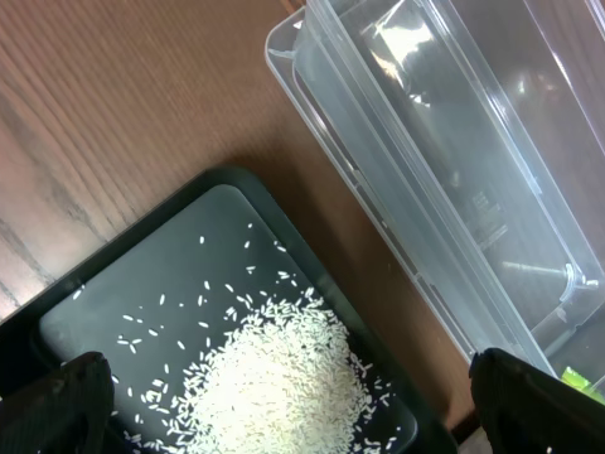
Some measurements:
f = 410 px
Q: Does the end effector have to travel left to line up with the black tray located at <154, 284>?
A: yes
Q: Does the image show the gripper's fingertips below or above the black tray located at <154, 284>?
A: below
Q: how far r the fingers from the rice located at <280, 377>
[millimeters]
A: 211 millimeters
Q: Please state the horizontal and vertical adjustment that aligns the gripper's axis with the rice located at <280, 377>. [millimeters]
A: 6 millimeters left, 153 millimeters down
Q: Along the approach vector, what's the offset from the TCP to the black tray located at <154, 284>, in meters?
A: 0.156 meters
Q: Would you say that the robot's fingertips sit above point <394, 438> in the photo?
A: yes
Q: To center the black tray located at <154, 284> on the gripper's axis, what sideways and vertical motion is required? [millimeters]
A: 89 millimeters left, 81 millimeters down
